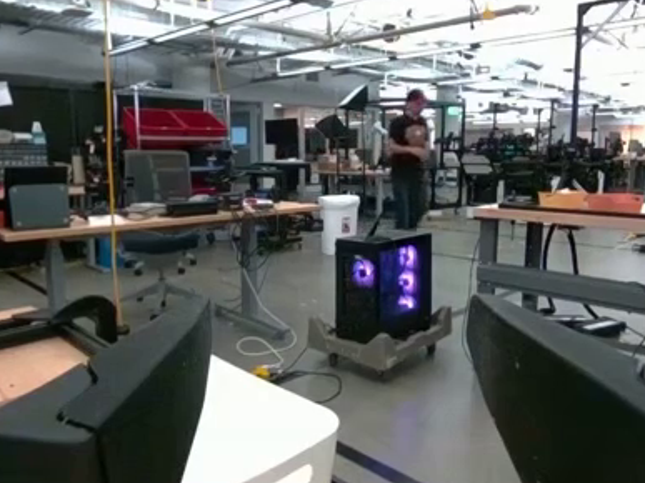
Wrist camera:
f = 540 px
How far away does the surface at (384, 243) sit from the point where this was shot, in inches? 97.1 in
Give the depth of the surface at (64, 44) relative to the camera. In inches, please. 166.2 in
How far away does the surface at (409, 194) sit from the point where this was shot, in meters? 4.489 m
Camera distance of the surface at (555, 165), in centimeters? 234.1 cm
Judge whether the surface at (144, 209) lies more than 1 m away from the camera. Yes
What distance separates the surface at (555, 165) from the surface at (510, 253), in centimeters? 76.0 cm
